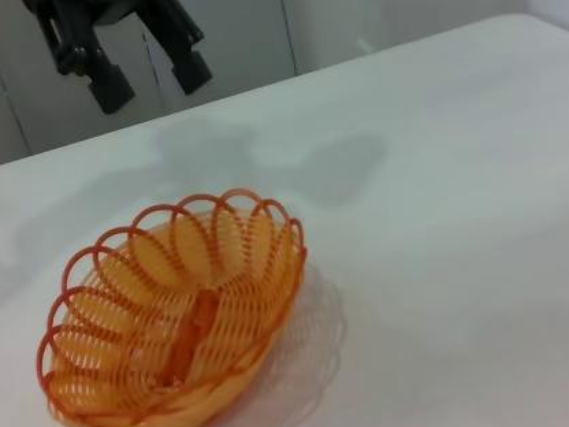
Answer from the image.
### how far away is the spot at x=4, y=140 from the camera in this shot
I'd say 1887 millimetres.

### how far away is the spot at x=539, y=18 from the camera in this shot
I'd say 824 millimetres.

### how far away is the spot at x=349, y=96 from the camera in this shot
I'd say 753 millimetres.

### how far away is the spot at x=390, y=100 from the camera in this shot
I'd say 730 millimetres.

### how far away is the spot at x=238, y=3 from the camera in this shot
I'd say 1831 millimetres.

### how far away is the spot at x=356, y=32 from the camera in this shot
I'd say 1454 millimetres.

